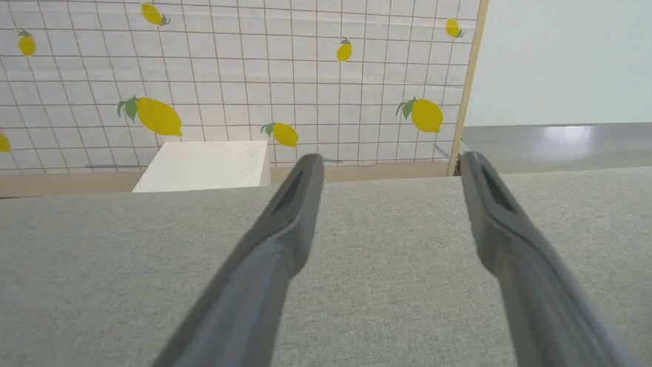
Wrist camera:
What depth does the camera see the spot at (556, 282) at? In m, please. Approximately 0.069 m
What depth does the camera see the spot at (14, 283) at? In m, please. Approximately 0.265 m
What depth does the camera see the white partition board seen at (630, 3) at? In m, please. Approximately 0.861 m
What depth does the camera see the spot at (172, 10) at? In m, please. Approximately 0.687 m
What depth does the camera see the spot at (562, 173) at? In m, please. Approximately 0.387 m
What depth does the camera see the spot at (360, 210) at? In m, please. Approximately 0.322 m
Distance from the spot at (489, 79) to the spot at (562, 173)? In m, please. Approximately 0.696 m
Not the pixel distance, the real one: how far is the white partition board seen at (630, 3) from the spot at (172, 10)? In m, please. Approximately 1.192 m
